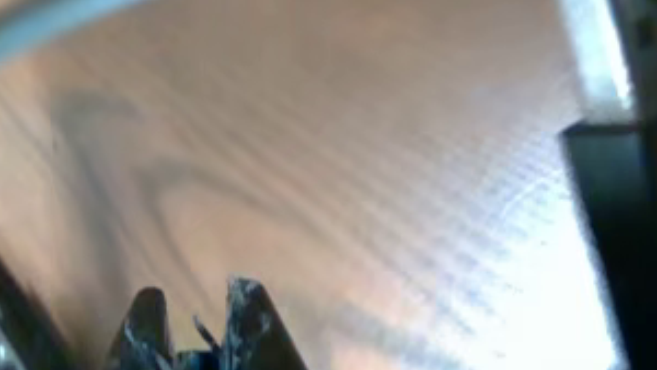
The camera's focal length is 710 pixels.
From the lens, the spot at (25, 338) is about 467 mm away.
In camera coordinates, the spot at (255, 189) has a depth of 283 mm.
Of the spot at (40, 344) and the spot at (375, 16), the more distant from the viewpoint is the spot at (40, 344).
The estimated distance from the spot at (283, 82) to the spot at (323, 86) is 19 mm.
